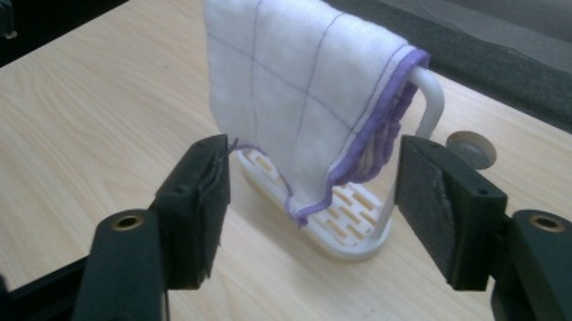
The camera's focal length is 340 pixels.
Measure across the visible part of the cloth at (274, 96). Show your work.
True size: about 13.1 cm
Edges: (208, 68), (391, 148)
Apparent size = sqrt((391 - 208)^2 + (148 - 68)^2) = 200 px
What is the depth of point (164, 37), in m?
0.487
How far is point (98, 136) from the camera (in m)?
0.384
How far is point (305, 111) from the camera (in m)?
0.190
